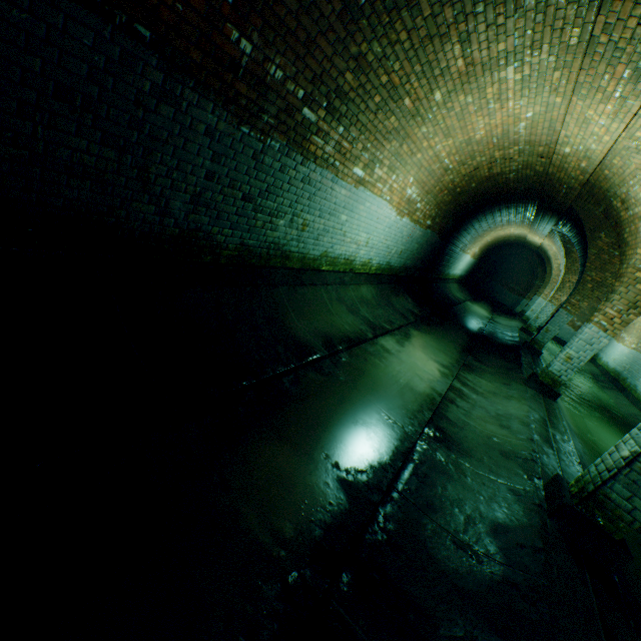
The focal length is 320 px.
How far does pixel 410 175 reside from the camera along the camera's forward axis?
644 cm

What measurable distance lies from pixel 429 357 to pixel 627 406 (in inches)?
470

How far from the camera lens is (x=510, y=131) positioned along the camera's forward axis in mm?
6168

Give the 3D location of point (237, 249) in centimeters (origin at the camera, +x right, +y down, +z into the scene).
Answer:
(-107, -92, 416)

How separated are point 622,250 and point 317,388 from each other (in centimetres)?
754

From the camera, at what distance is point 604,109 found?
4.42 meters

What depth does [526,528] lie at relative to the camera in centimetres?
303

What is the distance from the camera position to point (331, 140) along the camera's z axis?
4164 mm

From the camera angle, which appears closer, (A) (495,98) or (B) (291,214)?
(B) (291,214)

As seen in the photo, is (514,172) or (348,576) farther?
(514,172)

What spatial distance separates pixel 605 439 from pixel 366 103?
1036 cm

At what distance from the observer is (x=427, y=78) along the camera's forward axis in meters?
4.26

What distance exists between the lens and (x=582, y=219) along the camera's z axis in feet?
31.3

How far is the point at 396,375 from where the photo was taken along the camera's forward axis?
558 centimetres

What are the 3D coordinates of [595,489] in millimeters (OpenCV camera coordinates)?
(2672, 1640, 3115)

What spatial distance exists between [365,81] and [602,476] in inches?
195

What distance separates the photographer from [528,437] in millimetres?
4828

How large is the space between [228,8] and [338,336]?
13.5 ft

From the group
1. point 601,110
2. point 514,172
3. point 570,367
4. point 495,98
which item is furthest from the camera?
point 514,172

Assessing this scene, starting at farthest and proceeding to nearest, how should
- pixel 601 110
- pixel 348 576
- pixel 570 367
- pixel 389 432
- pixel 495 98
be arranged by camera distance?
pixel 570 367, pixel 495 98, pixel 601 110, pixel 389 432, pixel 348 576

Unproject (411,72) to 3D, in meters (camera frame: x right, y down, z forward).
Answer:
(1.14, -3.13, 4.05)

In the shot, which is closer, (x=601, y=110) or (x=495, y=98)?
(x=601, y=110)

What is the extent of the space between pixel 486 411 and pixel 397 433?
248 centimetres
